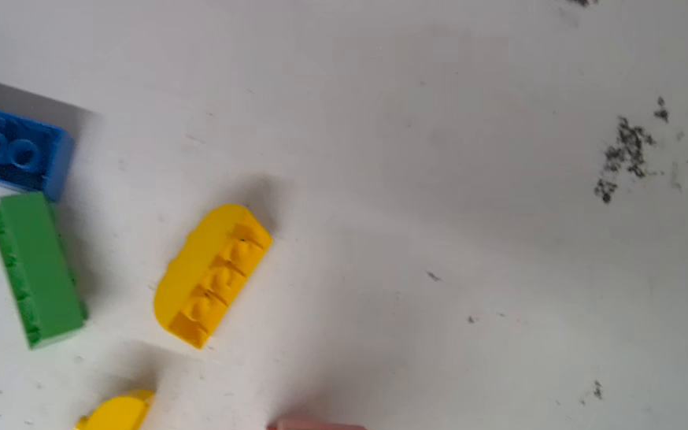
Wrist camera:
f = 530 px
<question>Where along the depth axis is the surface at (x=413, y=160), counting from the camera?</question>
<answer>Approximately 11.9 inches.</answer>
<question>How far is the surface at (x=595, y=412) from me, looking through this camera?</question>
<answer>Approximately 11.6 inches.</answer>
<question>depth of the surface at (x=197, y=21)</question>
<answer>Approximately 11.5 inches.</answer>
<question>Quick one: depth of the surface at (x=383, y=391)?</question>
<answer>Approximately 10.8 inches.</answer>
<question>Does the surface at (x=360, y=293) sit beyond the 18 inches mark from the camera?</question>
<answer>No.</answer>
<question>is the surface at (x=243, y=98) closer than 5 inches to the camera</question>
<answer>No.</answer>
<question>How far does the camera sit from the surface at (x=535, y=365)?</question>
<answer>Approximately 11.5 inches.</answer>
